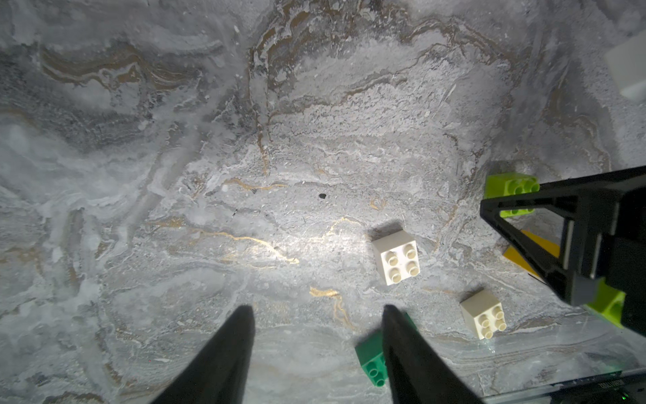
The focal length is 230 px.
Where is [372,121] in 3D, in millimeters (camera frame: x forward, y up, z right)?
(177, 53, 42)

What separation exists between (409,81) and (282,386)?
289 millimetres

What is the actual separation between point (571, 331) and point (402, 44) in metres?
0.390

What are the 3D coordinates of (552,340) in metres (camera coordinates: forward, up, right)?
(0.286, -0.173, 0.294)

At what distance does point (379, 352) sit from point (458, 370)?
133 millimetres

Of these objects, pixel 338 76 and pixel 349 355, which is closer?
pixel 338 76

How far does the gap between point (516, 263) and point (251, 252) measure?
253 millimetres

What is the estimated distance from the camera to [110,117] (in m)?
0.148

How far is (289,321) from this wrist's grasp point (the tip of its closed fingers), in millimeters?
133

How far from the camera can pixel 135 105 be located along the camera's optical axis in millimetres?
149

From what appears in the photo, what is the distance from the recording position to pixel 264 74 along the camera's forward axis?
157mm

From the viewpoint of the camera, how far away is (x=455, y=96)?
0.183 m

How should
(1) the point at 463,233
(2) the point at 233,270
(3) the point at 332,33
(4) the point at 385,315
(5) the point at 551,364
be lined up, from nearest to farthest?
(4) the point at 385,315, (3) the point at 332,33, (2) the point at 233,270, (1) the point at 463,233, (5) the point at 551,364

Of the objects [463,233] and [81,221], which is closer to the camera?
[81,221]

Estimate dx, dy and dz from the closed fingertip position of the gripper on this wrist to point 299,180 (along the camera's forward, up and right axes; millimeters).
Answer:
(84, 61, -16)

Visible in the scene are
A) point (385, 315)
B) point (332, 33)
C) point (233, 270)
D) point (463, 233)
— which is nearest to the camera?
point (385, 315)

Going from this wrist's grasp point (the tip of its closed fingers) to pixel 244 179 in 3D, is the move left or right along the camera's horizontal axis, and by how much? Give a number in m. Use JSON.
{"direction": "left", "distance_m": 0.057}

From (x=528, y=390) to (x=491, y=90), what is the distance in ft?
1.220

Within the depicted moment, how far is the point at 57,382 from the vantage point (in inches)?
7.33

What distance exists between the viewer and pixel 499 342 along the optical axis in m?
0.270

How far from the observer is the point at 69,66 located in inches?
5.46

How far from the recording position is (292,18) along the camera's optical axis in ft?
0.495

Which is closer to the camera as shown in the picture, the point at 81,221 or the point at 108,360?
the point at 81,221

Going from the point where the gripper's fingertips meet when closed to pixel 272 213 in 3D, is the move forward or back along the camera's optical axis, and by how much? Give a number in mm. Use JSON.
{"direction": "forward", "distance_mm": 87}

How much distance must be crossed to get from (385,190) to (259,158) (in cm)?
10.6

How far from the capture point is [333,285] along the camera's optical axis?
0.687 ft

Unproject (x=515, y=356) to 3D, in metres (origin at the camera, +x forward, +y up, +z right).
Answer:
(0.281, -0.188, 0.244)
